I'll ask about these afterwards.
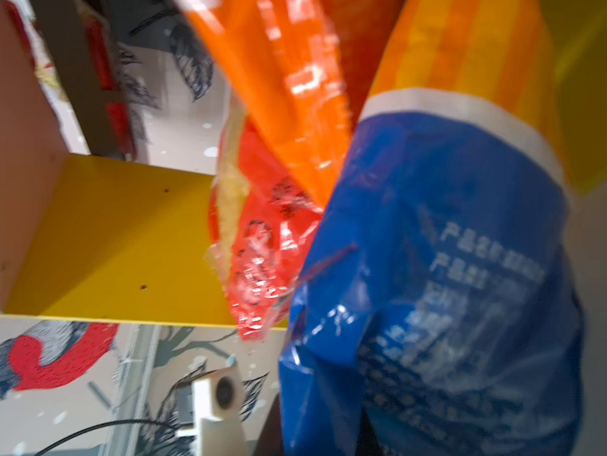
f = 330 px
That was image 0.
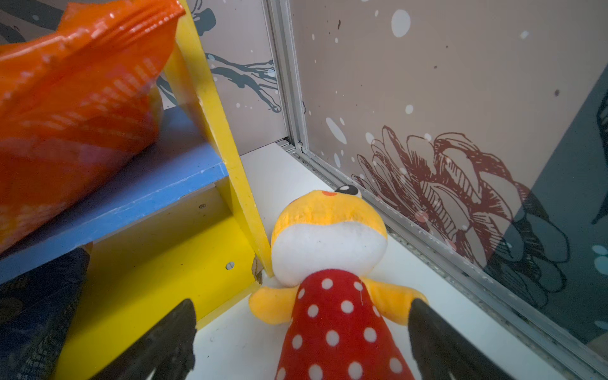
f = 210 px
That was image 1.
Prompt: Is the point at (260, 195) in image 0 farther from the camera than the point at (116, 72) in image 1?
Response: Yes

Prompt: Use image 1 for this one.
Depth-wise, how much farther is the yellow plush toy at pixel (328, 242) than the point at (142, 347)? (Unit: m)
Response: 0.104

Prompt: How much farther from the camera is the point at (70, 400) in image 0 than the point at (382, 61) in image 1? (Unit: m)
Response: 0.507

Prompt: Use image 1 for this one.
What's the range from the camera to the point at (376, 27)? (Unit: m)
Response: 0.248

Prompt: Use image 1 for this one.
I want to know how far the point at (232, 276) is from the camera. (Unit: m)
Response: 0.233

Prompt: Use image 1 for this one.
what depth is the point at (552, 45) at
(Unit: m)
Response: 0.144

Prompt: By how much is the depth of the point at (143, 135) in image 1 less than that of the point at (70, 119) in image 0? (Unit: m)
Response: 0.286

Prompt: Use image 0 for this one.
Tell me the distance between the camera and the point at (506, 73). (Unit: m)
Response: 0.071

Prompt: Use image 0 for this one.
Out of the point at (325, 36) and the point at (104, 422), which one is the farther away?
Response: point at (104, 422)

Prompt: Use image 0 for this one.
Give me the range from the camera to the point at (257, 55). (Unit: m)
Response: 0.096

